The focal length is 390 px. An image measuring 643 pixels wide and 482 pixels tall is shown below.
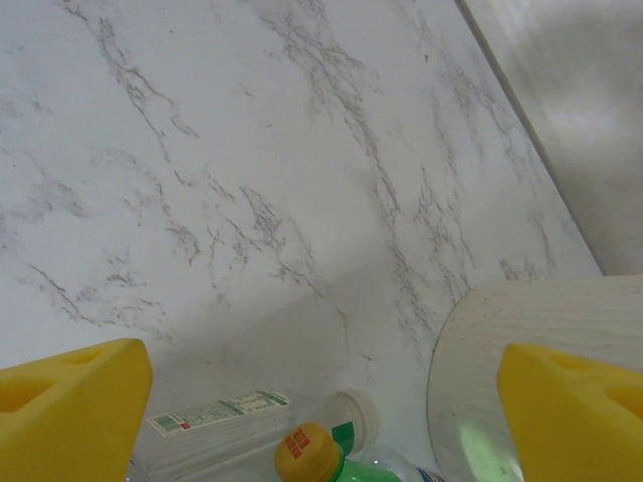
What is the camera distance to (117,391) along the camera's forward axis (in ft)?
0.27

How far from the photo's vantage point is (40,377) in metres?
0.07

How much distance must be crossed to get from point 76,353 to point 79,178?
157 mm

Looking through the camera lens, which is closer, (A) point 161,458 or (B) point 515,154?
(A) point 161,458

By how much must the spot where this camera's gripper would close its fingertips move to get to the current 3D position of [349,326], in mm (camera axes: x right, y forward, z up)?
(22, 212, -39)

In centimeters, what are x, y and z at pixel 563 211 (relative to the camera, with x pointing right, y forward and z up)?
(33.2, 53.3, 3.8)

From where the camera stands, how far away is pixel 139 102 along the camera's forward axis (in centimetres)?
22.8

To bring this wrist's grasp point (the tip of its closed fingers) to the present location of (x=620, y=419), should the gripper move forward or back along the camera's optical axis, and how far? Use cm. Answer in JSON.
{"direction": "back", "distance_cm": 3.5}

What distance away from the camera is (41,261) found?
0.20 meters

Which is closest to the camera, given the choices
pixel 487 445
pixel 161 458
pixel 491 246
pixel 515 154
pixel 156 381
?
pixel 161 458

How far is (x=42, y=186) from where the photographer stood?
199 millimetres

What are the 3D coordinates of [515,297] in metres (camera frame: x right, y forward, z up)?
(0.172, 0.345, -0.052)

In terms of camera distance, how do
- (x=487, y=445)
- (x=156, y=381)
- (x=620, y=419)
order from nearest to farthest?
(x=620, y=419) < (x=156, y=381) < (x=487, y=445)

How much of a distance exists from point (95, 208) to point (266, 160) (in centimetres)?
11.2

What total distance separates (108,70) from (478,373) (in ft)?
1.10

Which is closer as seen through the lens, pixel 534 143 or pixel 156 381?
pixel 156 381

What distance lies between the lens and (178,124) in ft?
0.79

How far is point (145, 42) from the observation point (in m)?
0.23

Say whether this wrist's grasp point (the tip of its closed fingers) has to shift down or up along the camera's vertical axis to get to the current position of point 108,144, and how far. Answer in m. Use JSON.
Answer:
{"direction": "up", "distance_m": 0.083}

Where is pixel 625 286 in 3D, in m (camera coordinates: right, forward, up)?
(0.227, 0.290, -0.035)

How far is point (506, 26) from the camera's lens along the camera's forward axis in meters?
0.45

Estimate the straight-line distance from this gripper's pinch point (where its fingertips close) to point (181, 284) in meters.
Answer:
0.16

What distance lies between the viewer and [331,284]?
300mm

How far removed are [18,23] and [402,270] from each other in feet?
0.99

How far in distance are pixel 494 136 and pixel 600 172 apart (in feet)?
0.62

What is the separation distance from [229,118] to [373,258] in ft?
0.51

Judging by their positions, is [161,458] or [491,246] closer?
[161,458]
